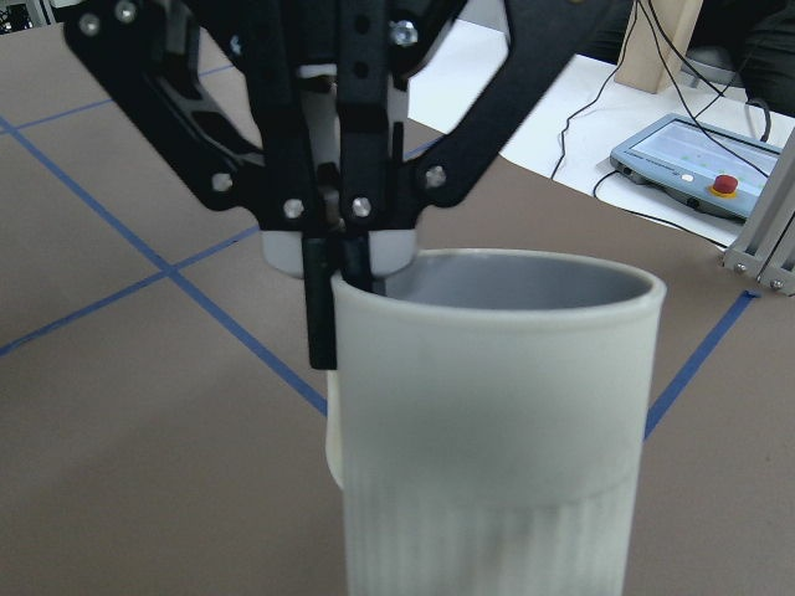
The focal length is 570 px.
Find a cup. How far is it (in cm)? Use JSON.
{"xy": [495, 373], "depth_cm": 12.6}
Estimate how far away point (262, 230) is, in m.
0.156
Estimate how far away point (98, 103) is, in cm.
80.8
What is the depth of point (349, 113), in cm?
13.8
